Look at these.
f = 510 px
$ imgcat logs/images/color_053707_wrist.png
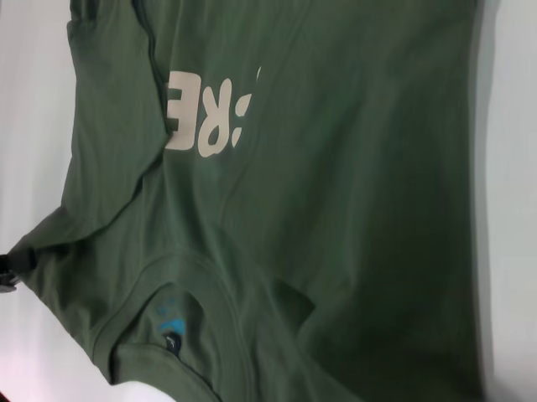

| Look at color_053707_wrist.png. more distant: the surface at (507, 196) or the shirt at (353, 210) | the shirt at (353, 210) |
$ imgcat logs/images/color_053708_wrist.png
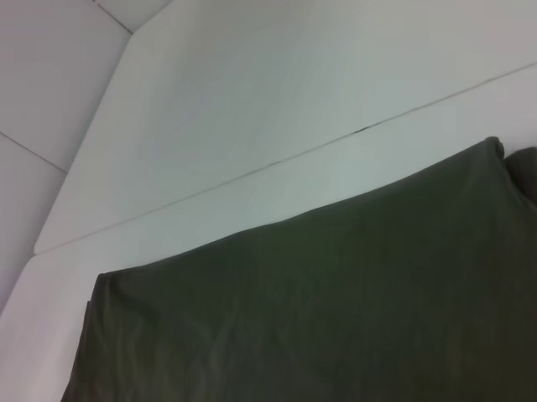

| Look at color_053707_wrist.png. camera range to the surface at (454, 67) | 20.8 centimetres |
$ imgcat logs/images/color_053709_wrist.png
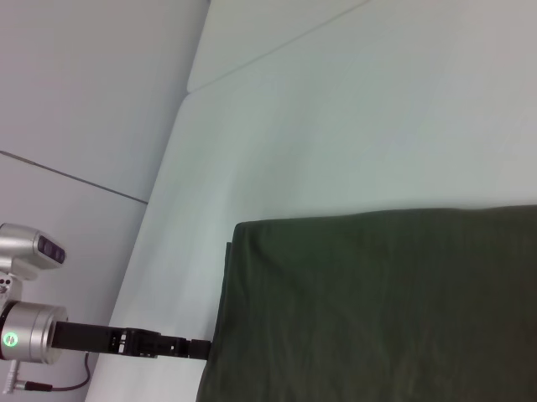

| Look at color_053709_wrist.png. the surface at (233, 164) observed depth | 64.9 centimetres |
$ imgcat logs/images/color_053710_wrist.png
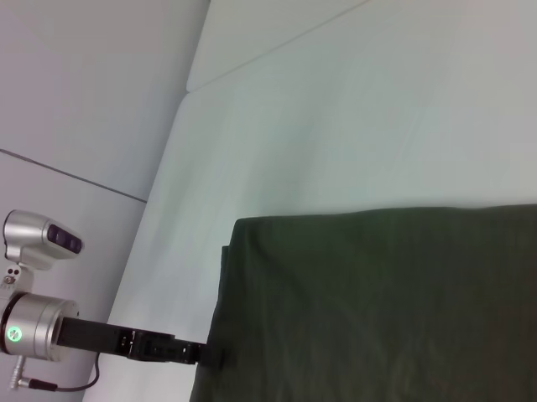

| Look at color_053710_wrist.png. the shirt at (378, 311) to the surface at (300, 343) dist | 8.4 centimetres |
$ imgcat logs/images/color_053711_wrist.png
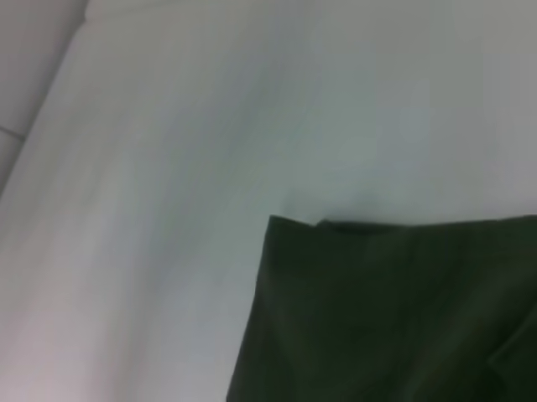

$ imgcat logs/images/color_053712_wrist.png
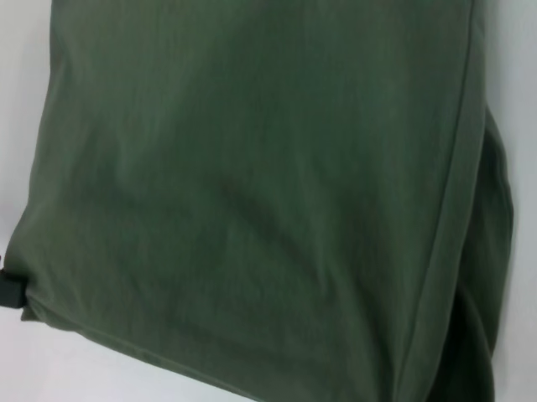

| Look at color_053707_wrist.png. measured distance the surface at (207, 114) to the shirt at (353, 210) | 15.5 centimetres |
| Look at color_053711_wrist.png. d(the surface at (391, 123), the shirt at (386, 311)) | 13.0 centimetres |
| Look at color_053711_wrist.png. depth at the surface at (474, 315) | 26.3 centimetres |
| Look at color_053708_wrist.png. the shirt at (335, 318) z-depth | 36.9 centimetres |
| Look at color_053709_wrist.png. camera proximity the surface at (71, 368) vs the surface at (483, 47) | the surface at (483, 47) |
